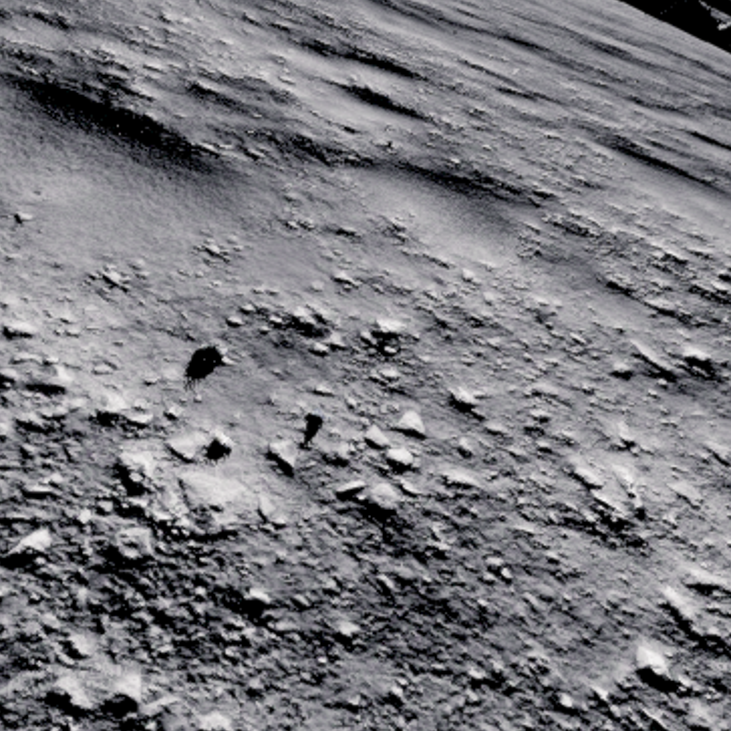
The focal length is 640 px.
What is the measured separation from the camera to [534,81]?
241 inches

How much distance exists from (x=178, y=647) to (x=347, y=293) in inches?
49.4

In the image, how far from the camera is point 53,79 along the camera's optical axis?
9.25 ft

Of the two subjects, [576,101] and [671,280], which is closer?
[671,280]

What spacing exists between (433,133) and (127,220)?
230cm

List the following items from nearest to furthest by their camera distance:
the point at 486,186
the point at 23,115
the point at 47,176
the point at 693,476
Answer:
1. the point at 693,476
2. the point at 47,176
3. the point at 23,115
4. the point at 486,186

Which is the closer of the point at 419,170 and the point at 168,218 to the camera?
the point at 168,218

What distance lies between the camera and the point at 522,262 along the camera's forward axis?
274cm

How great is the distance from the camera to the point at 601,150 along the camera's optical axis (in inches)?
185

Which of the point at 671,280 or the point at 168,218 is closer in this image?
the point at 168,218

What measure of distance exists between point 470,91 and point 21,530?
4.76 metres

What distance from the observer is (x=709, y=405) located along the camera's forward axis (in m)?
2.27

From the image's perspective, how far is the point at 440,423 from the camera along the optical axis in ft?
5.87

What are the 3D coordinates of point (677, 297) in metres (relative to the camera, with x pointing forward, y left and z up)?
(2.93, -1.45, 0.33)

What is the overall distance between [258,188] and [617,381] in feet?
5.10

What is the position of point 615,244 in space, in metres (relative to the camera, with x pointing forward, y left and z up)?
(3.23, -1.29, 0.63)

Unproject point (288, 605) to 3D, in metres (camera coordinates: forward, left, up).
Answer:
(1.28, 0.14, -0.44)

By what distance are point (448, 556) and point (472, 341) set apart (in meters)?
0.86

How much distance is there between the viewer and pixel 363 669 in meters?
1.23

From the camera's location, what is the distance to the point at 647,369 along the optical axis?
2.34m

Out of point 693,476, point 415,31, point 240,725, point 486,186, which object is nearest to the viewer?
point 240,725

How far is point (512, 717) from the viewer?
124 cm

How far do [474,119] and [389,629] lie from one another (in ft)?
12.6
